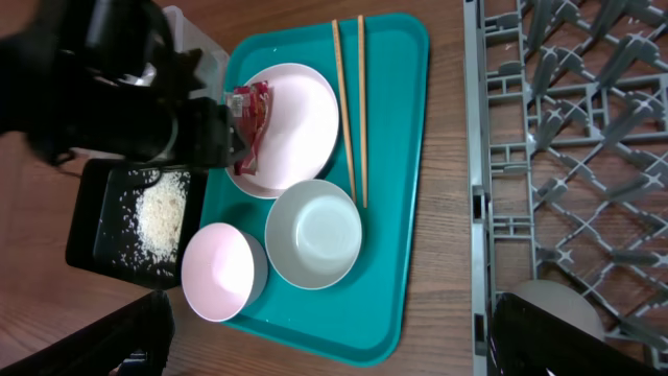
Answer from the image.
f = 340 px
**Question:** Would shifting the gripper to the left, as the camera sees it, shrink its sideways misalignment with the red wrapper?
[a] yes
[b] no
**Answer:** a

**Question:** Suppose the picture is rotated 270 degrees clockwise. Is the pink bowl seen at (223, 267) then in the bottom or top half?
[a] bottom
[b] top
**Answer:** a

